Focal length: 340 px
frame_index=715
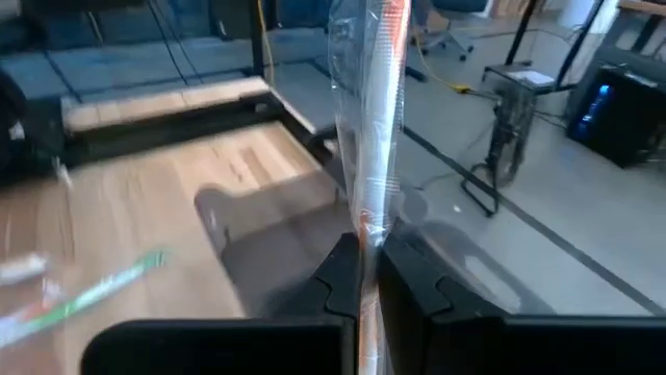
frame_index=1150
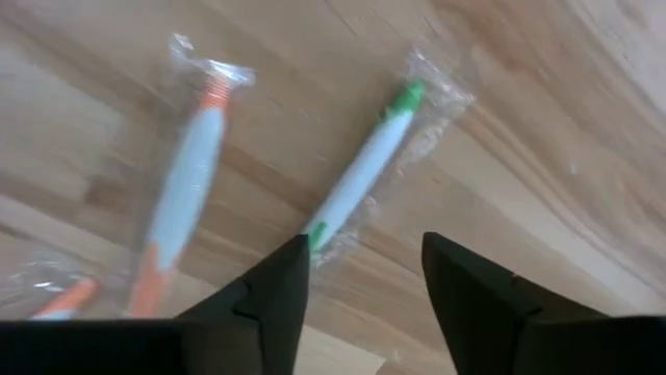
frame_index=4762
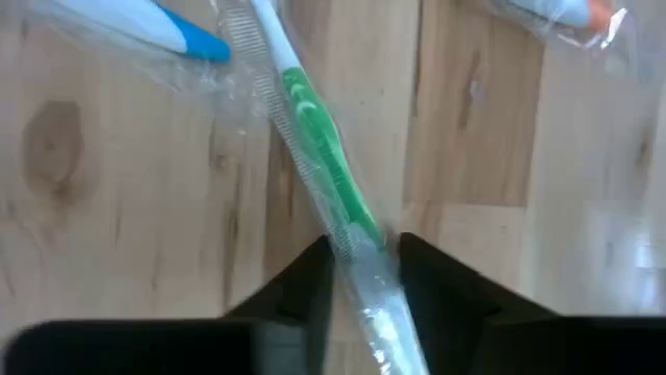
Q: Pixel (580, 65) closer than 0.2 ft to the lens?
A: No
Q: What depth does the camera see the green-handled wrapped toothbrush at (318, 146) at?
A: The camera sees the green-handled wrapped toothbrush at (318, 146) at a depth of 0.4 ft.
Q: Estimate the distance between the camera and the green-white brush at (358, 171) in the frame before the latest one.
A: Measured from the camera, the green-white brush at (358, 171) in the frame before the latest one is 0.4 ft away.
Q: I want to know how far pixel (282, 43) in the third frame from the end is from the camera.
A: The photo places pixel (282, 43) in the third frame from the end at a depth of 11.4 ft.
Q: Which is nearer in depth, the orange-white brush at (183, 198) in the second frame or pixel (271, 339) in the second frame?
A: Comparing the orange-white brush at (183, 198) in the second frame and pixel (271, 339) in the second frame, the smaller distance from the camera belongs to pixel (271, 339) in the second frame.
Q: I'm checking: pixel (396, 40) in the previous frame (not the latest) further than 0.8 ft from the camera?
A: No
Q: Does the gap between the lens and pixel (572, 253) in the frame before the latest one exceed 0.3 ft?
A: Yes
